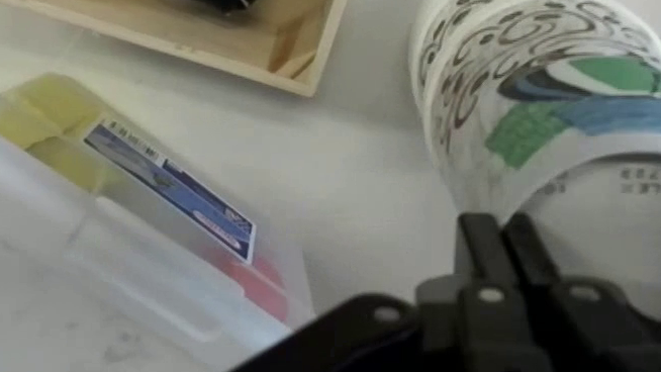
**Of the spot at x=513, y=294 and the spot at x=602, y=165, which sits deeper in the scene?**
I think the spot at x=602, y=165.

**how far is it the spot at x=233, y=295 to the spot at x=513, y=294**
roughly 0.153 m

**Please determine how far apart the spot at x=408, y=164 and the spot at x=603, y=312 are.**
Just about 0.250 m.

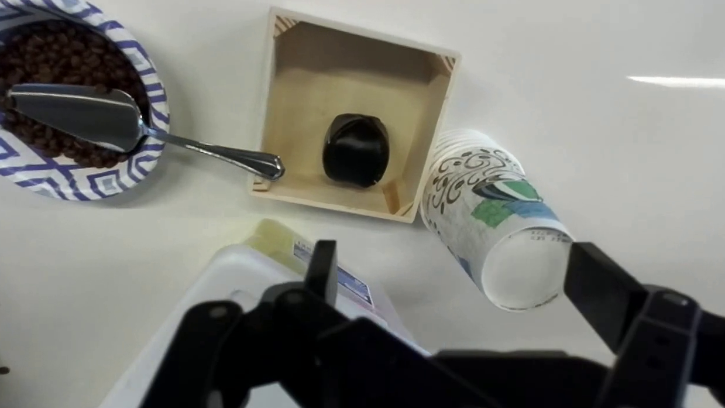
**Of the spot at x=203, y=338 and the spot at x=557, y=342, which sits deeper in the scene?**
I think the spot at x=557, y=342.

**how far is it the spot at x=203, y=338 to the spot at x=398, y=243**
roughly 0.334 m

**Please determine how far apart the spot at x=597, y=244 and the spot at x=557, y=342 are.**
Just about 0.131 m.

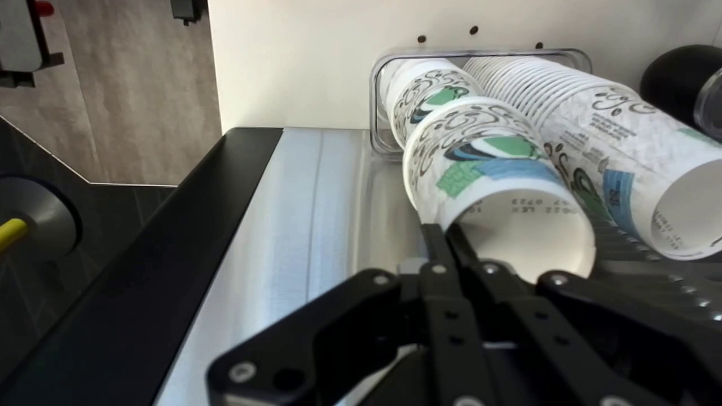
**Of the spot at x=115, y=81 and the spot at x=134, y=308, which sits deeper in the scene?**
I think the spot at x=115, y=81.

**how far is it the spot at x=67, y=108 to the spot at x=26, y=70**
roughly 1.123 m

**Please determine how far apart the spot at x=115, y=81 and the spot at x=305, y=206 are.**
Just about 1.363 m.

